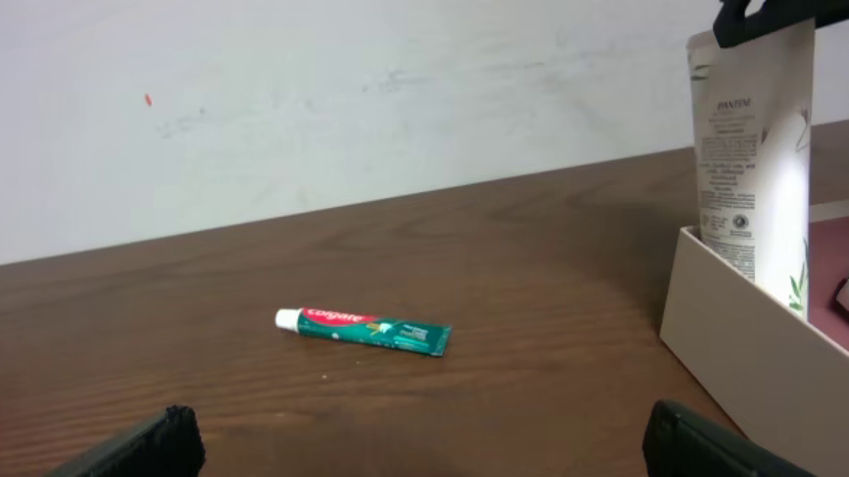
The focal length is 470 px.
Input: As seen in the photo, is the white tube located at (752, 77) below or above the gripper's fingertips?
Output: above
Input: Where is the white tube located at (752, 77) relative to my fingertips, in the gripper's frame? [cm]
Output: 16.3 cm to the right / 5.4 cm up / 16.8 cm forward
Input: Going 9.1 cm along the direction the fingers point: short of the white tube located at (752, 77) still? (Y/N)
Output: Y
